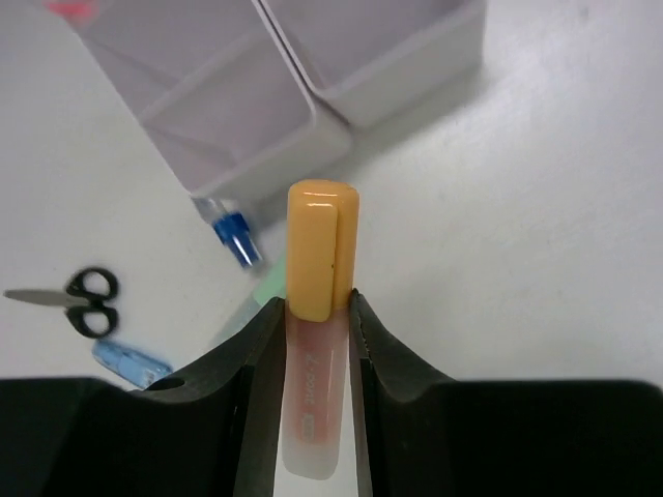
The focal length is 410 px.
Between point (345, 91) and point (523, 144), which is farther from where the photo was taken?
point (523, 144)

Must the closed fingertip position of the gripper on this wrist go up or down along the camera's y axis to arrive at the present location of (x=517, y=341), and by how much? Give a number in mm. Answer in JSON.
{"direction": "down", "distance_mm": 35}

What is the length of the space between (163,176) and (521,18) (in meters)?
0.281

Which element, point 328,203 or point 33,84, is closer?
point 328,203

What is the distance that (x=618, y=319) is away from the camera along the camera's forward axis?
0.224 m

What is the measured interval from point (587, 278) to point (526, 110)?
103 millimetres

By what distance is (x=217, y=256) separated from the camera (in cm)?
32.0

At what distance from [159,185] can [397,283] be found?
21.3cm

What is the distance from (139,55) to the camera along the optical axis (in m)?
0.243

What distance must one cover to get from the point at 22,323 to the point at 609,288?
502 mm

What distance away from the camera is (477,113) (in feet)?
0.816

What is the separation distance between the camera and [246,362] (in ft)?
0.281

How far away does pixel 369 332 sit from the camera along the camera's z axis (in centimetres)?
10.4

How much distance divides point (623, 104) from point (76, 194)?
1.397 feet

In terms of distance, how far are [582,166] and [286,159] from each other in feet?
0.554

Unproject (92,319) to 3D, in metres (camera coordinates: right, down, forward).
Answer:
(-0.219, 0.062, 0.368)

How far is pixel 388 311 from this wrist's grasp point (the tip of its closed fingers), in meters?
0.131

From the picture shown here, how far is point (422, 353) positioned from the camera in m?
0.265

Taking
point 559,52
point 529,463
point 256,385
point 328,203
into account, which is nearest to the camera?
point 529,463

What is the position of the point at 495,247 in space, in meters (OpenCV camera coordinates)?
(0.098, -0.002, 0.247)

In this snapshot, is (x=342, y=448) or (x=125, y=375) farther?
(x=125, y=375)

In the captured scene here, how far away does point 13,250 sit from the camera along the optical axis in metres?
0.407

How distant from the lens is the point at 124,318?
356 millimetres

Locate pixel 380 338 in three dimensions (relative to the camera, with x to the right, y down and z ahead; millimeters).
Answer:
(11, 21, 100)

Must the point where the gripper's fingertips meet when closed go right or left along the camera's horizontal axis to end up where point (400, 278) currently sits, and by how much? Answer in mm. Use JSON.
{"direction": "right", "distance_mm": 49}

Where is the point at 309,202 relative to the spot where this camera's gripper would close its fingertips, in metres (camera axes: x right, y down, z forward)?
(-0.002, -0.034, -0.024)

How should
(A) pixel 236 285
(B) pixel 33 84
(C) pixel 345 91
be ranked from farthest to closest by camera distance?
(B) pixel 33 84 → (A) pixel 236 285 → (C) pixel 345 91
